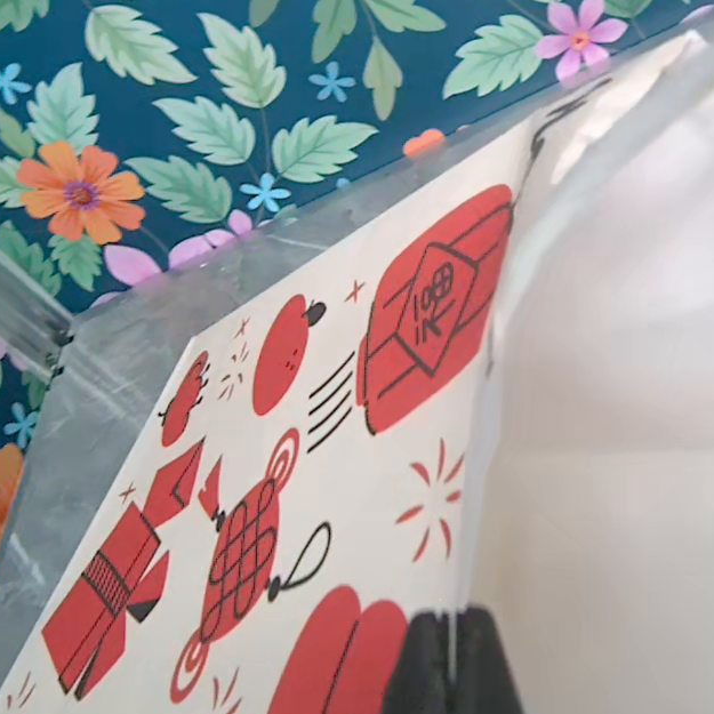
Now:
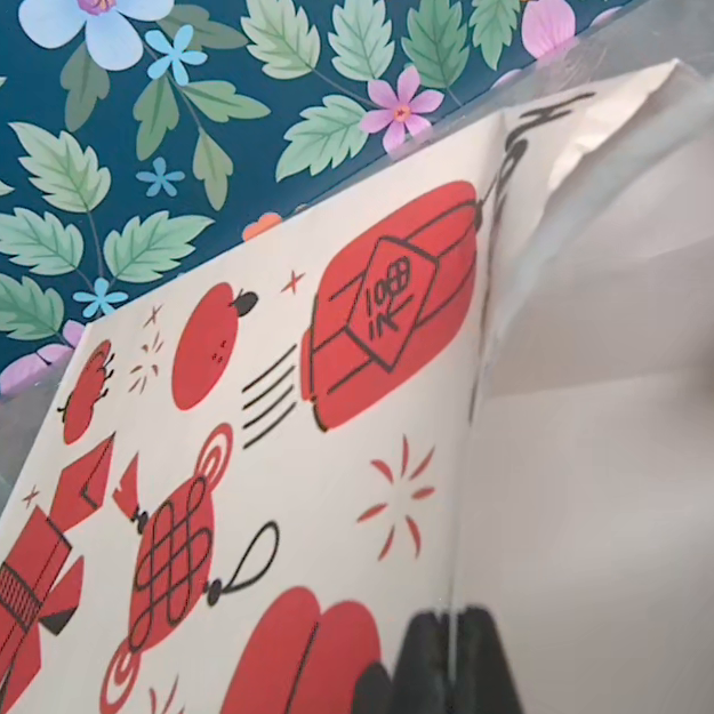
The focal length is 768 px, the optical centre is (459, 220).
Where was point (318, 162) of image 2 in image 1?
[486, 83]
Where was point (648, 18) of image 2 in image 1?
out of view
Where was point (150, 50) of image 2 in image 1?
out of view
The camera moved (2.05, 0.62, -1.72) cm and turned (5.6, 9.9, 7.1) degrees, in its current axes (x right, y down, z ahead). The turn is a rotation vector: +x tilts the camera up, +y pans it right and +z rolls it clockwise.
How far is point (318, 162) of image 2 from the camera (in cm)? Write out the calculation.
Match in image 1: (486, 83)
Lens distortion: small, but non-square pixels can throw off triangulation
Estimated depth ≈ 55.7 cm
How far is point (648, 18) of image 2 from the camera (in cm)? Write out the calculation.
Match in image 1: out of view, so can't triangulate
Estimated depth ≈ 51.8 cm
